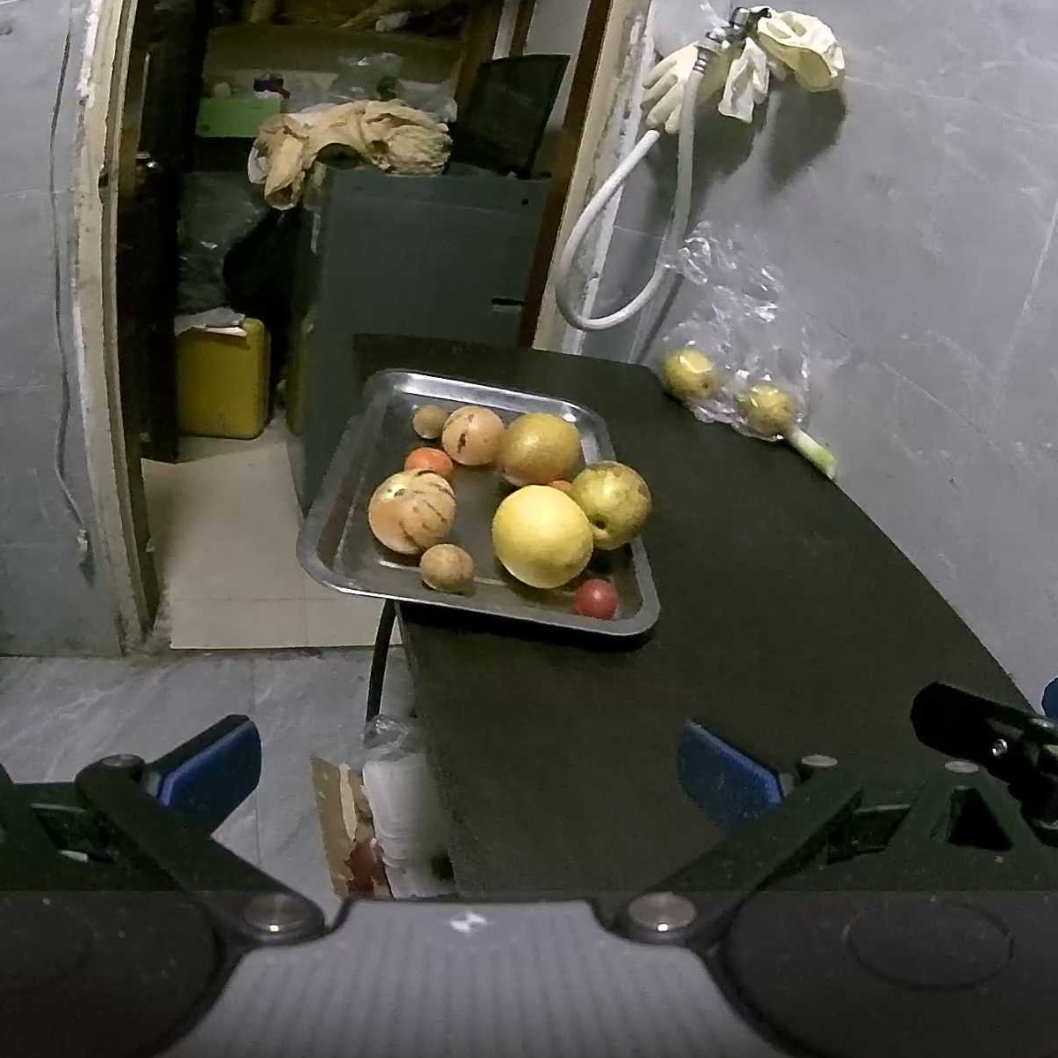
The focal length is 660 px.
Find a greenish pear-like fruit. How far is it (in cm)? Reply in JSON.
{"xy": [611, 504], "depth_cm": 37.9}
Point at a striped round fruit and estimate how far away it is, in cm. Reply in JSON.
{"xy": [412, 510], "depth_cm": 35.7}
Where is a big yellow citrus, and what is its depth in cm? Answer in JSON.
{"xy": [542, 537], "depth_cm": 35.3}
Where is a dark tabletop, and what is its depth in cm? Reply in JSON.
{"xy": [774, 623], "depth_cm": 40.0}
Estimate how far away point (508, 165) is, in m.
1.261
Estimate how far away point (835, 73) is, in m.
0.469
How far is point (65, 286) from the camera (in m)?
0.747
